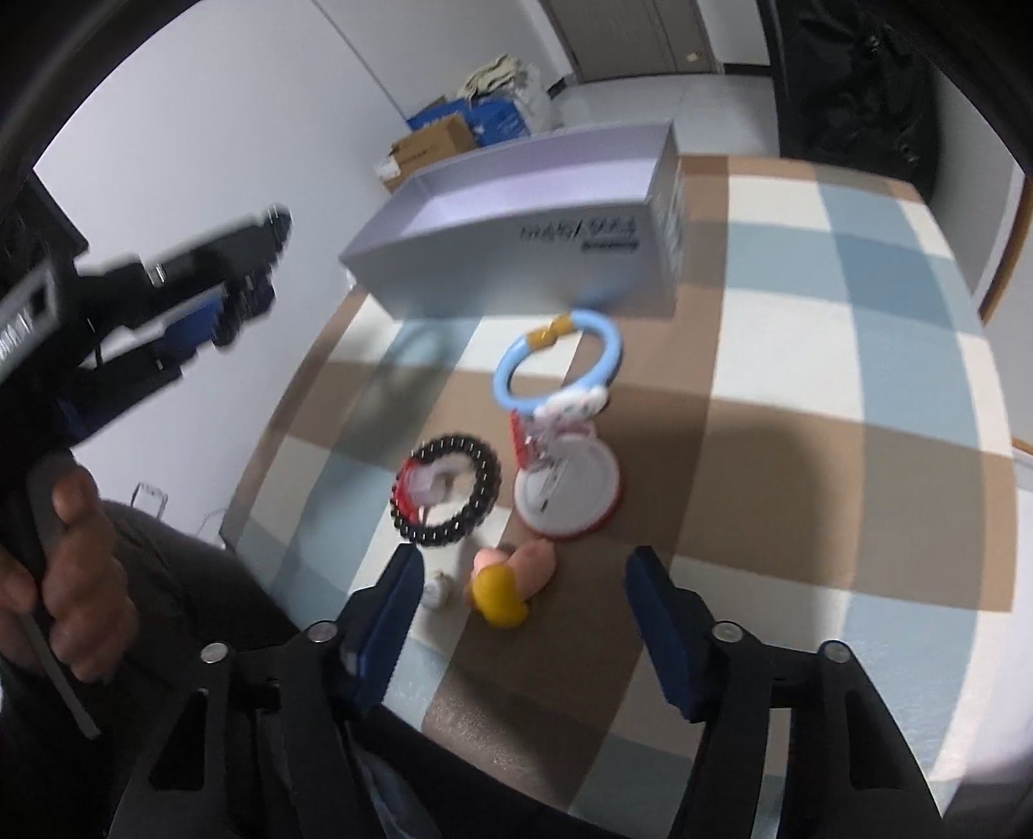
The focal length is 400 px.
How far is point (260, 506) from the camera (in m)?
0.220
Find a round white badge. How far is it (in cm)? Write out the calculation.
Location: (565, 499)
Opposite edges: (527, 526), (611, 452)
Size in the image = √((611 - 527)² + (526 - 452)²) = 112 px
Physical size ≈ 4.0 cm
Distance = focal length · physical size / size in the image = 400 · 4.0 / 112 = 14.3 cm
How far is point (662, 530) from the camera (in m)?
0.125
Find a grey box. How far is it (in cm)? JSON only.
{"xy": [565, 219], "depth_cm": 13.2}
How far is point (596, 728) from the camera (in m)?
0.102
